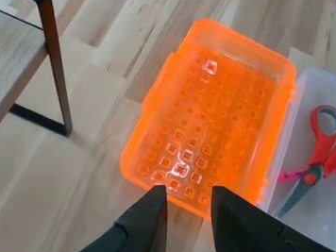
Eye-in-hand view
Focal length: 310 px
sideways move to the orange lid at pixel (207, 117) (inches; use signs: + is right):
+1.4
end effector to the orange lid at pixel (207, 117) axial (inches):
9.6
